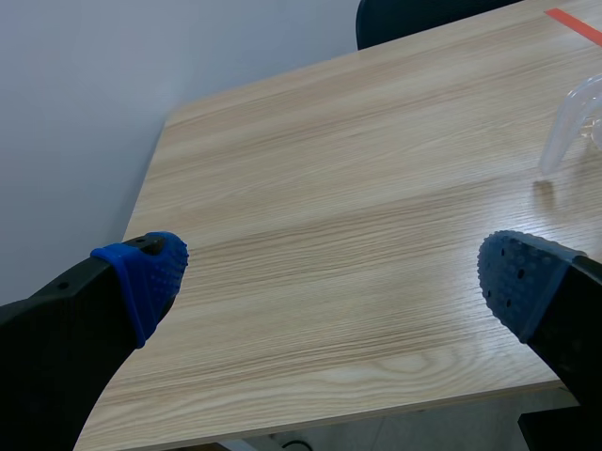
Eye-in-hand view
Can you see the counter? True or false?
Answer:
True
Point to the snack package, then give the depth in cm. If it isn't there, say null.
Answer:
null
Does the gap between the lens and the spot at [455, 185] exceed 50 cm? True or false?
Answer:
False
